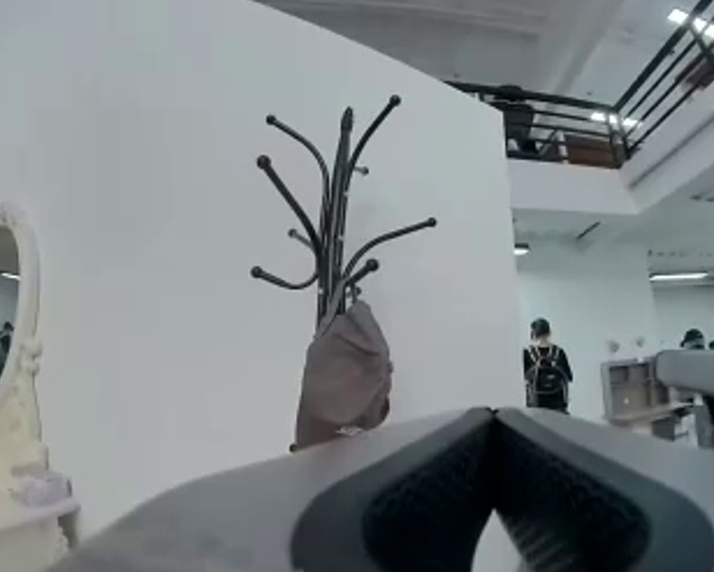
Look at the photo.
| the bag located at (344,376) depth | 20 in |
